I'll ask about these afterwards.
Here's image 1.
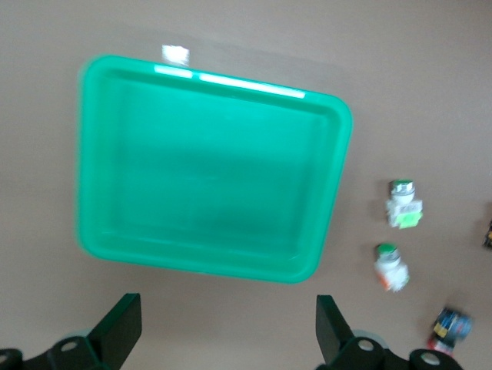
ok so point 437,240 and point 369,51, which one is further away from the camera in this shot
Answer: point 437,240
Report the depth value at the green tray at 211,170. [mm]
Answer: roughly 406 mm
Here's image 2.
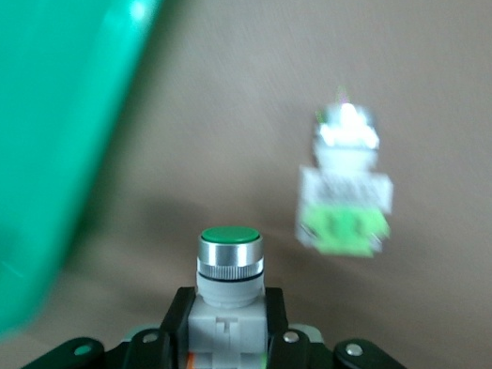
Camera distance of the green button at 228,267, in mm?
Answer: roughly 142 mm
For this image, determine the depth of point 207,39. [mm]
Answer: roughly 176 mm
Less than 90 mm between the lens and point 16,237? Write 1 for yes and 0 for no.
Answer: 0
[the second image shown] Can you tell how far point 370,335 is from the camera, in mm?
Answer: roughly 192 mm
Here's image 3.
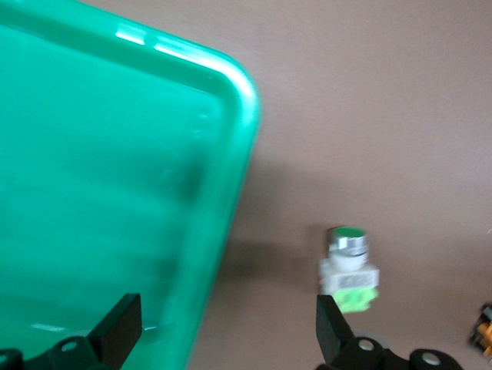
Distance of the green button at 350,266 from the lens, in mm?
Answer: roughly 229 mm
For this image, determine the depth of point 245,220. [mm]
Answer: roughly 237 mm
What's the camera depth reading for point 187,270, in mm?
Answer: roughly 224 mm
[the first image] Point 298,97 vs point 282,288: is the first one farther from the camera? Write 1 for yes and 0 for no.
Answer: 0
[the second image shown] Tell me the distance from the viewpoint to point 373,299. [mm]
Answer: roughly 189 mm
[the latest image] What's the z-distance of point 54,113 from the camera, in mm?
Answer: roughly 204 mm
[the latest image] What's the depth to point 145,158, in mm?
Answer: roughly 218 mm
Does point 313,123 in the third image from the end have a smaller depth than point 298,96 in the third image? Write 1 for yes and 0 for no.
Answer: 0
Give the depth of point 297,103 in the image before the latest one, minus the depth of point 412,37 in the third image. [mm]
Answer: -39 mm
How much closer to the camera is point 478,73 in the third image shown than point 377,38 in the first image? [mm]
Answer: 145 mm
